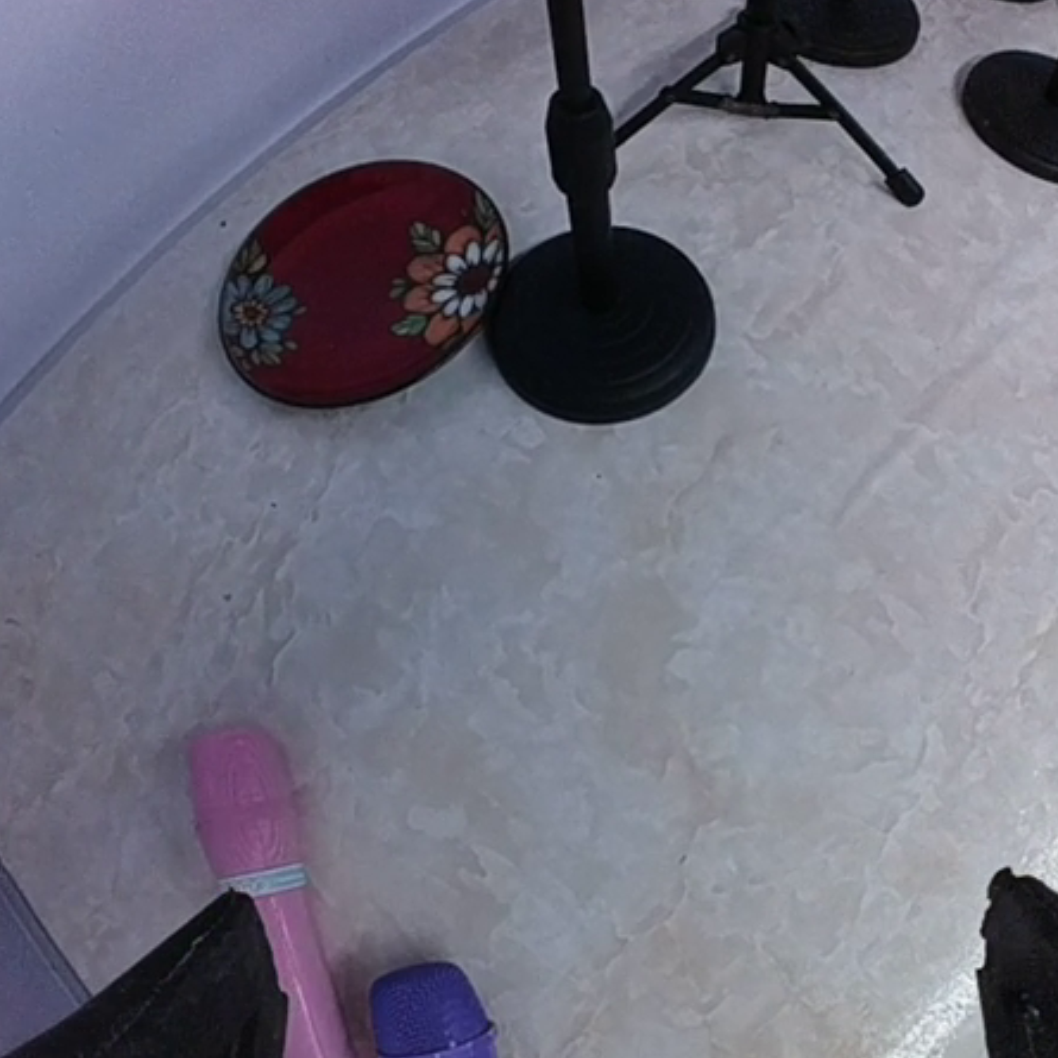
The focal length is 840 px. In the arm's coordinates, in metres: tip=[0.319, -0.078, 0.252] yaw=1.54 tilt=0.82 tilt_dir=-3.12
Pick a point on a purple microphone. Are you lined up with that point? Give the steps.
Purple microphone: at (433, 1030)
Going straight down, the gripper lands at: (662, 864)
Error right in the picture ≈ -0.084 m
Error up in the picture ≈ -0.064 m
Picture right, in the arm's axes = (cos(yaw), sin(yaw)) = (cos(1.54), sin(1.54)) = (0.031, 1.000)
Picture up, in the arm's axes = (-sin(yaw), cos(yaw)) = (-1.000, 0.031)
Move = error right * picture right + error up * picture up = -0.084 * (0.031, 1.000) + (-0.064) * (-1.000, 0.031) = (0.061, -0.086) m
New position = tip + move = (0.319, -0.078) + (0.061, -0.086) = (0.380, -0.164) m
Length of the move = sqrt(0.061^2 + (-0.086)^2) = 0.105 m
Lined up (within 0.02 m)? 0.105 >= 0.02, so no
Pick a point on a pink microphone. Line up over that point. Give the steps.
Pink microphone: at (238, 769)
Going straight down, the gripper lands at: (662, 864)
Error right in the picture ≈ -0.167 m
Error up in the picture ≈ 0.034 m
Picture right, in the arm's axes = (cos(yaw), sin(yaw)) = (cos(1.54), sin(1.54)) = (0.031, 1.000)
Picture up, in the arm's axes = (-sin(yaw), cos(yaw)) = (-1.000, 0.031)
Move = error right * picture right + error up * picture up = -0.167 * (0.031, 1.000) + 0.034 * (-1.000, 0.031) = (-0.039, -0.166) m
New position = tip + move = (0.319, -0.078) + (-0.039, -0.166) = (0.280, -0.244) m
Length of the move = sqrt((-0.039)^2 + (-0.166)^2) = 0.171 m
Lined up before the move (within 0.02 m)? 0.171 >= 0.02, so no
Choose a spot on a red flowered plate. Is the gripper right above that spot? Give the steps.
Red flowered plate: at (364, 281)
Going straight down, the gripper lands at: (662, 864)
Error right in the picture ≈ -0.146 m
Error up in the picture ≈ 0.287 m
Picture right, in the arm's axes = (cos(yaw), sin(yaw)) = (cos(1.54), sin(1.54)) = (0.031, 1.000)
Picture up, in the arm's axes = (-sin(yaw), cos(yaw)) = (-1.000, 0.031)
Move = error right * picture right + error up * picture up = -0.146 * (0.031, 1.000) + 0.287 * (-1.000, 0.031) = (-0.292, -0.137) m
New position = tip + move = (0.319, -0.078) + (-0.292, -0.137) = (0.027, -0.215) m
Length of the move = sqrt((-0.292)^2 + (-0.137)^2) = 0.323 m
Lined up (within 0.02 m)? 0.323 >= 0.02, so no
